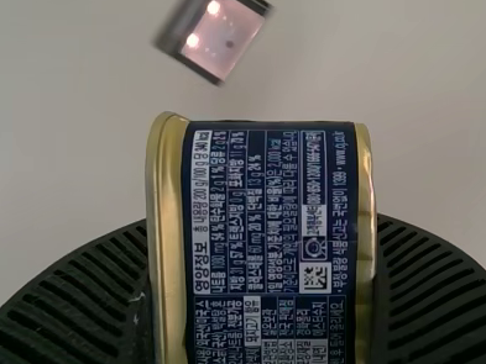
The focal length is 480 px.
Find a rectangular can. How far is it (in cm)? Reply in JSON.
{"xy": [261, 206], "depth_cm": 10.3}
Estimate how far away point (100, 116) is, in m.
0.315
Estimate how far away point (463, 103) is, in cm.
30.2
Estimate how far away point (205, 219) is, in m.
0.103
